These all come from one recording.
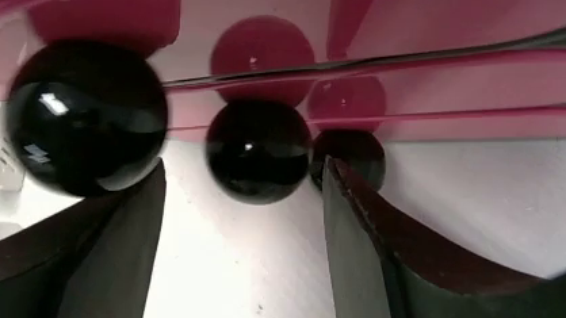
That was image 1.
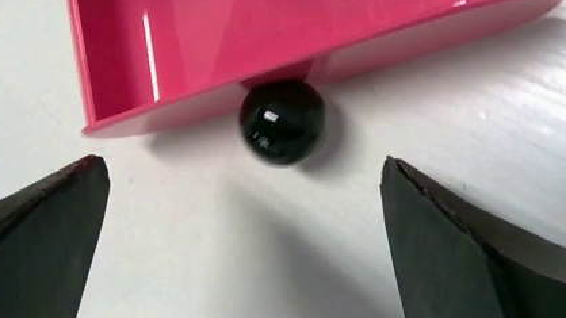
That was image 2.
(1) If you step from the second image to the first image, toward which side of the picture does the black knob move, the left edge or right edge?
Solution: Left edge.
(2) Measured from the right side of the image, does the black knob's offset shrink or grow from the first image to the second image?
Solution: Shrink.
